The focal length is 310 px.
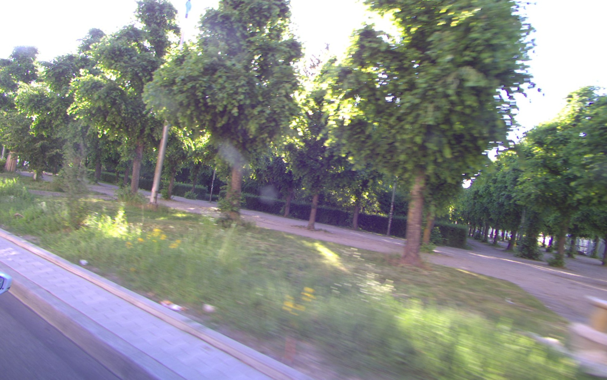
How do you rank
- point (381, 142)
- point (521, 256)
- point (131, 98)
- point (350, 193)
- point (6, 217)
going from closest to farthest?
point (6, 217) → point (381, 142) → point (131, 98) → point (521, 256) → point (350, 193)

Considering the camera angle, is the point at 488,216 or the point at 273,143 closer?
the point at 273,143

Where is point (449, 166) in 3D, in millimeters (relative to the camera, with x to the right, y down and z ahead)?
(3967, -853, 8549)

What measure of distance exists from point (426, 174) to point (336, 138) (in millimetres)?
2840

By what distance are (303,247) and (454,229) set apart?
765 inches

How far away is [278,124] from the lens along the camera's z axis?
952 cm

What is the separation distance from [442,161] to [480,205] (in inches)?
1341

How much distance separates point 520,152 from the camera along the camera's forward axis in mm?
7968

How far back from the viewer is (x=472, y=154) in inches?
311

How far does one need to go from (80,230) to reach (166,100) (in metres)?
4.74

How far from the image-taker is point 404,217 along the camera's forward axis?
27665mm

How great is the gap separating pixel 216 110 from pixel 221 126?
1040 millimetres

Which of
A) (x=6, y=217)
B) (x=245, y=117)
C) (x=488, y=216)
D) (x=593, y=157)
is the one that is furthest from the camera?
(x=488, y=216)

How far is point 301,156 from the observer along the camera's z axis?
56.6 feet

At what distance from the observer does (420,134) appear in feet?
22.4

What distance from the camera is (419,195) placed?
27.5 feet

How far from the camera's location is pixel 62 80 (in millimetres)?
18376

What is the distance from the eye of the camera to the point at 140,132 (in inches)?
606

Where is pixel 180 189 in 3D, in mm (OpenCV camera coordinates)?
(-17814, -1285, 44655)

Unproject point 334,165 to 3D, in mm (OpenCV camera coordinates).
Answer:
(1582, -1689, 16353)

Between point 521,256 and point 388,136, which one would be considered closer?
point 388,136

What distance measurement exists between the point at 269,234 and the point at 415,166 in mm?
5626

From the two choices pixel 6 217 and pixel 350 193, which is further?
pixel 350 193
